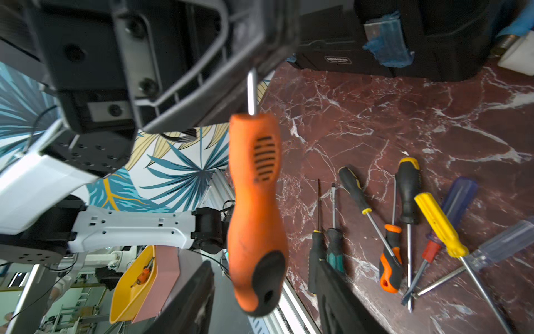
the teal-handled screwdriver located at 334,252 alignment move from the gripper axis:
right 4.5 in and down 6.5 in
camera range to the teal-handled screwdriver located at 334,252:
11.9 in
